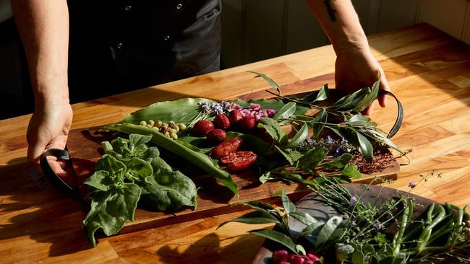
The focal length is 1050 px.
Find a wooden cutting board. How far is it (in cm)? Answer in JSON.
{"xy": [203, 181], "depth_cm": 166.2}
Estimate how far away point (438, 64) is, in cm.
208.5
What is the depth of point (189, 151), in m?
1.655
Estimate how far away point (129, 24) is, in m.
2.022
